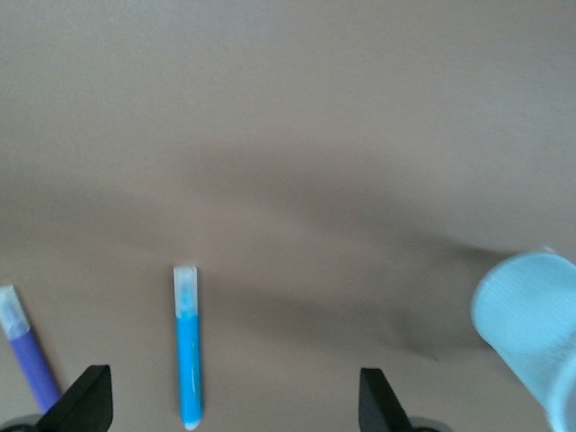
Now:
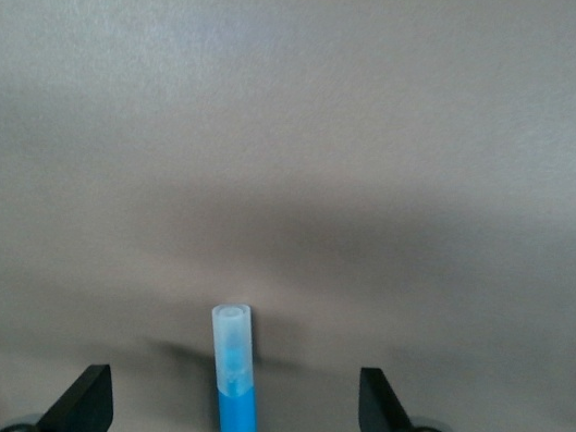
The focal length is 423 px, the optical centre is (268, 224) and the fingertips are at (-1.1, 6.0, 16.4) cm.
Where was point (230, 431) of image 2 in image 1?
[183, 341]
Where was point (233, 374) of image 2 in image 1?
[185, 307]
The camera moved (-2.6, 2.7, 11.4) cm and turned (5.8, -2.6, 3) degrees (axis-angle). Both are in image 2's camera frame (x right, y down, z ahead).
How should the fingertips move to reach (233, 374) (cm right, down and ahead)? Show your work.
In image 1: (185, 307)
Lens distortion: small
With the camera's turn undone = (185, 307) rotated by (-5.8, 2.6, -3) degrees = (209, 356)
Parallax in x = 209 − 233 = -24 px
Pixels from centre = 209 − 268 = -59 px
Depth = (focal length × move right − pixels from centre × move ahead) ÷ parallax = (423 × (-2.6) − (-59) × 11.4) ÷ (-24) = (-1099.8 − (-672.6)) ÷ (-24) = -427.2 ÷ (-24) = 17.8 cm
Right of the camera = (x − centre x) × depth ÷ focal length = (233 − 268) × 17.8 ÷ 423 = -1.5 cm
Down from the camera = (y − centre y) × depth ÷ focal length = (374 − 224) × 17.8 ÷ 423 = 6.3 cm
From the fingertips = (right, down, depth) − fingertips = (-1.5, 6.3, 17.8) − (-1.1, 6.0, 16.4) = (-0.4, 0.3, 1.4) cm
Would the fingertips close on that exact spot? maybe
